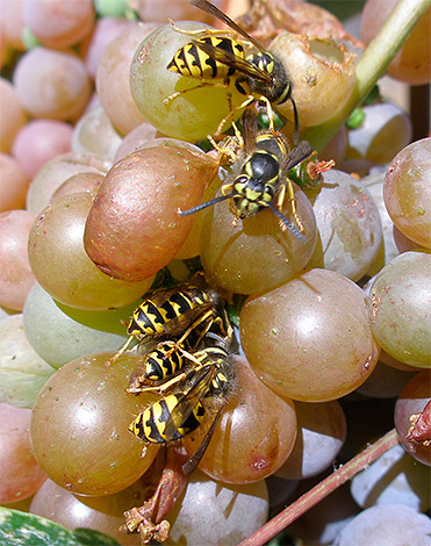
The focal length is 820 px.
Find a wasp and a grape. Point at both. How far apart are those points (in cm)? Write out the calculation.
Wasp: pixel (260, 174), depth ≈ 9.9 cm
Grape: pixel (90, 426), depth ≈ 10.2 cm
Offset across the image ≈ 3.7 cm
Depth offset = 10.2 - 9.9 = 0.3 cm
Total distance = √(offset across the image² + depth offset²) = √(3.7² + 0.3²) = 3.7 cm
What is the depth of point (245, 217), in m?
0.100
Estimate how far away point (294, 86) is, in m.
0.112
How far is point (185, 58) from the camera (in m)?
0.104
